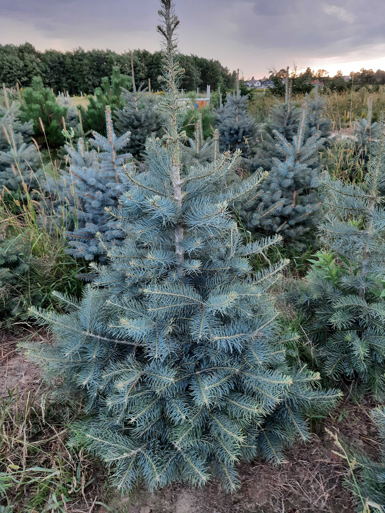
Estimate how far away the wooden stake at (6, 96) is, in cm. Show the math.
Endpoints: (3, 83), (8, 110)
Real size ≈ 36.4 cm
Size in the image = √((8 − 3)² + (110 − 83)²) = 27 px
Focal length ≈ 330 px
Distance from the camera = focal length × real size ÷ size in the image = 330 × 36.4 ÷ 27 = 444.9 cm
